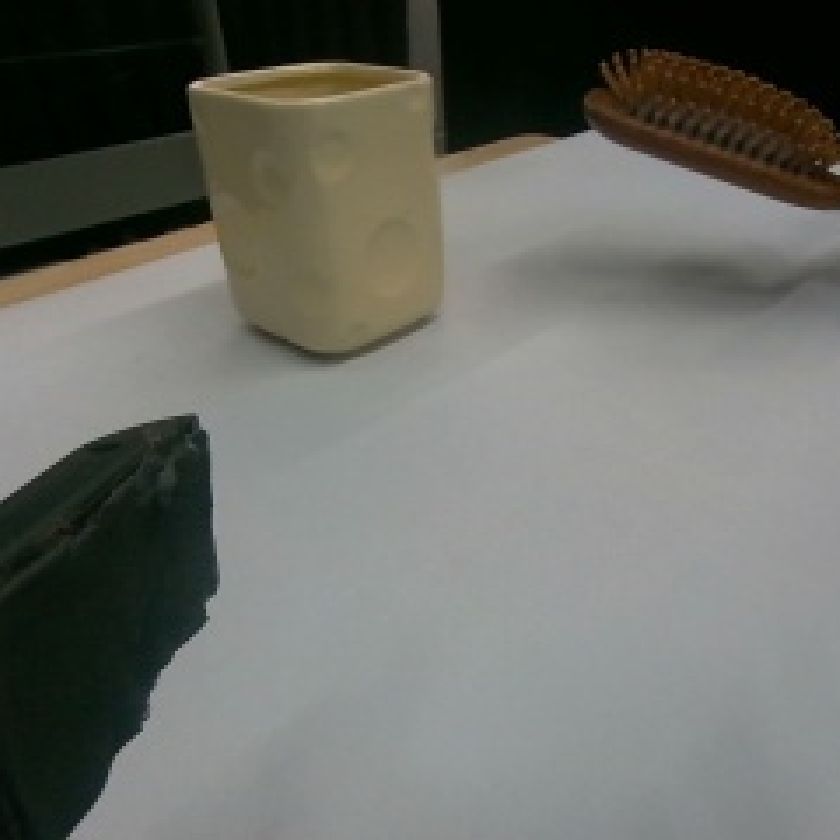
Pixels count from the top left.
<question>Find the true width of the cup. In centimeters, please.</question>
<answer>Roughly 10 cm</answer>
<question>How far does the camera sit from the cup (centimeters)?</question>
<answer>Roughly 28 cm</answer>
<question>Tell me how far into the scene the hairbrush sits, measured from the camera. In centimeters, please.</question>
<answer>Roughly 35 cm</answer>
